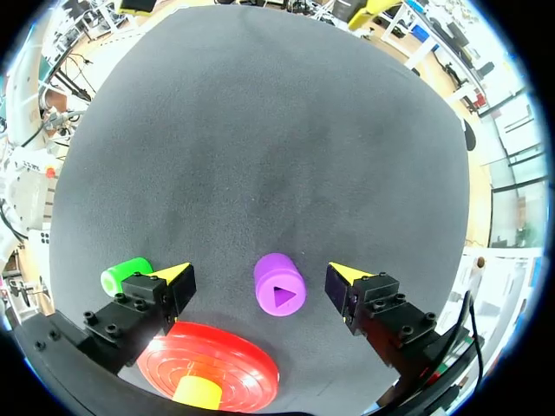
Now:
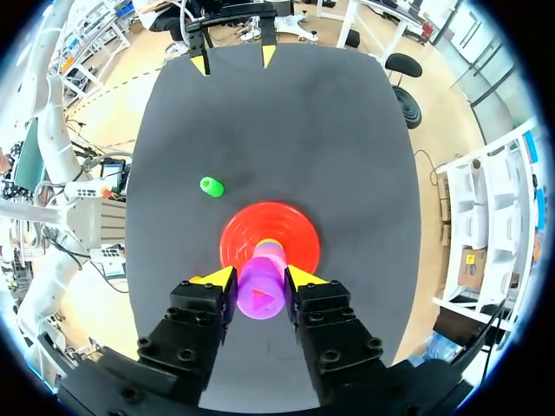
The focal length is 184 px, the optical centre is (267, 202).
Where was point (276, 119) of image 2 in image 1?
[299, 169]
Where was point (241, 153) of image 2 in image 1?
[196, 223]
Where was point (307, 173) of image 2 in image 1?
[309, 311]
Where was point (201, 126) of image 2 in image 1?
[153, 126]
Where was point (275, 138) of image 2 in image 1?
[279, 217]
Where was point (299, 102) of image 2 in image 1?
[360, 149]
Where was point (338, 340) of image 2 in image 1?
on the gripper
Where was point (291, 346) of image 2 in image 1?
out of view
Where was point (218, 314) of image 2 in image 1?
on the gripper
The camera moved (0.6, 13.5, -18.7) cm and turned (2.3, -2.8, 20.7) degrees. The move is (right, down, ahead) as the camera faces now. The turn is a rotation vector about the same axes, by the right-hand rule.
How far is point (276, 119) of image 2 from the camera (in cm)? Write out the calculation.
Match in image 1: (299, 169)
Lens distortion: too large to triangulate
Depth ≈ 34.1 cm
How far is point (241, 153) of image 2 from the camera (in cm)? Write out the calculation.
Match in image 1: (196, 223)
Lens distortion: small
With the camera's turn undone = (196, 223) rotated by (-2.3, 2.8, -20.7) degrees = (219, 252)
Disparity in y = 252 - 153 = 99 px
Pixels from centre = 252 - 202 = 50 px
Depth = (focal length × move down - pixels from centre × move ahead) / disparity = (184 × 13.5 - 50 × (-18.7)) / 99 = (2484 - (-935)) / 99 = 3419 / 99 = 34.5 cm
